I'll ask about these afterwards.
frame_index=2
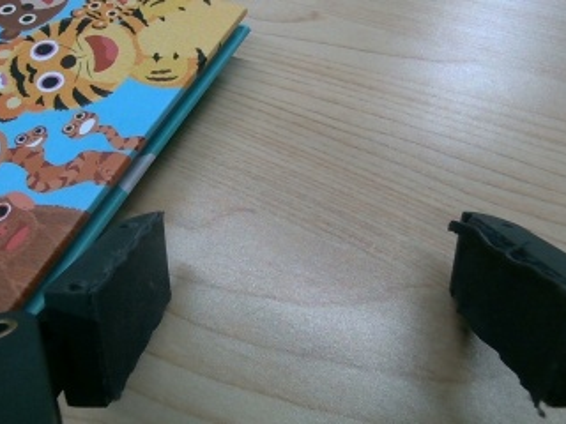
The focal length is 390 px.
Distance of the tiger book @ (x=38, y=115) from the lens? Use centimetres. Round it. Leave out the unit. 11
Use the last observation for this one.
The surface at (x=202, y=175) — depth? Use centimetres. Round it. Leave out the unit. 12
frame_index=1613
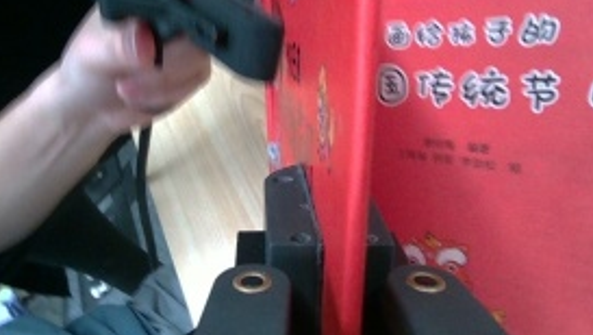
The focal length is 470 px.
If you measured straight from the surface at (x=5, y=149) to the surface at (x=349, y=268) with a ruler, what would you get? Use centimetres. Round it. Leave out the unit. 34
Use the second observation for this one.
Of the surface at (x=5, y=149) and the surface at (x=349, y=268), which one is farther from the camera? surface at (x=5, y=149)
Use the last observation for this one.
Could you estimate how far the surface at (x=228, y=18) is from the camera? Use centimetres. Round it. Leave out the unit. 17
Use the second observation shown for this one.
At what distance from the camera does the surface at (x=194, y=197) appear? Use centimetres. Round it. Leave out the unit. 40
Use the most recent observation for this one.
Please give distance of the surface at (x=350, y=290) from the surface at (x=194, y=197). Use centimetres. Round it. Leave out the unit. 34
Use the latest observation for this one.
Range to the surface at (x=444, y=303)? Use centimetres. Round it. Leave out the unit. 7
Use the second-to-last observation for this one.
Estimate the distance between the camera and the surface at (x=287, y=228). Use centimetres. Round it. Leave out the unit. 11
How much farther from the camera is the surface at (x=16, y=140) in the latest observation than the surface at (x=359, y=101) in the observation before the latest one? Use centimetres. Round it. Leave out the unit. 19
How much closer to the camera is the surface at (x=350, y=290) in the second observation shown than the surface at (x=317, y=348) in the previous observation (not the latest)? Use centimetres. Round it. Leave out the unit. 3
